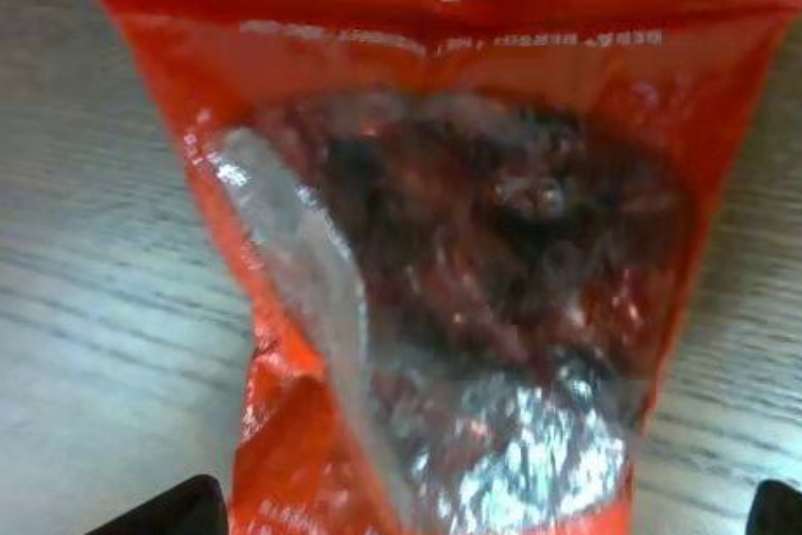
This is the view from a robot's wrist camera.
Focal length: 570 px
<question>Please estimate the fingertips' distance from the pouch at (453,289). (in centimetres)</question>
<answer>Estimated at 3.7 centimetres.</answer>
